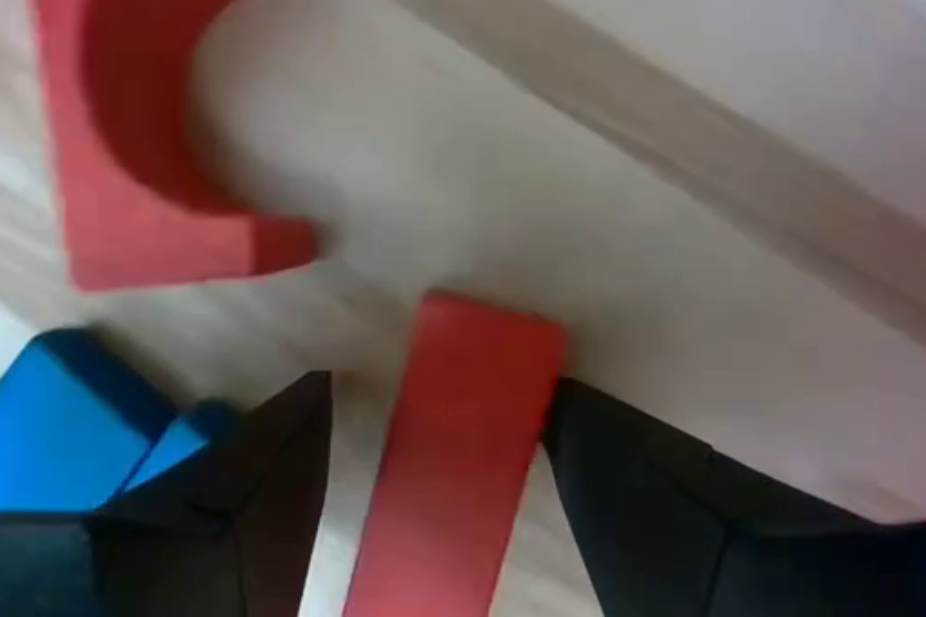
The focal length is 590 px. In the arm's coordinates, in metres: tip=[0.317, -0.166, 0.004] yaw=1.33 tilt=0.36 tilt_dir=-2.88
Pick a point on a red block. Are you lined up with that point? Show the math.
Red block: at (485, 362)
Where the gripper would land: (443, 398)
Gap right in the image ≈ 0.007 m
Gap up in the image ≈ 0.008 m
Image right, in the arm's axes = (cos(yaw), sin(yaw)) = (cos(1.33), sin(1.33)) = (0.238, 0.971)
Image up, in the arm's axes = (-sin(yaw), cos(yaw)) = (-0.971, 0.238)
Move = gap right × image right + gap up × image up = 0.007 × (0.238, 0.971) + 0.008 × (-0.971, 0.238) = (-0.006, 0.009) m
Goal = tip + move = (0.317, -0.166) + (-0.006, 0.009) = (0.311, -0.157) m
Distance to move = √((-0.006)² + 0.009²) = 0.011 m
Lined up (within 0.02 m)? 0.011 < 0.02, so yes
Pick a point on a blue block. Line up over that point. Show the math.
Blue block: at (46, 454)
Where the gripper would land: (443, 398)
Gap right in the image ≈ -0.068 m
Gap up in the image ≈ -0.007 m
Image right, in the arm's axes = (cos(yaw), sin(yaw)) = (cos(1.33), sin(1.33)) = (0.238, 0.971)
Image up, in the arm's axes = (-sin(yaw), cos(yaw)) = (-0.971, 0.238)
Move = gap right × image right + gap up × image up = -0.068 × (0.238, 0.971) + (-0.007) × (-0.971, 0.238) = (-0.009, -0.068) m
Goal = tip + move = (0.317, -0.166) + (-0.009, -0.068) = (0.308, -0.234) m
Distance to move = √((-0.009)² + (-0.068)²) = 0.069 m
Already lined up (within 0.02 m)? 0.069 ≥ 0.02, so no
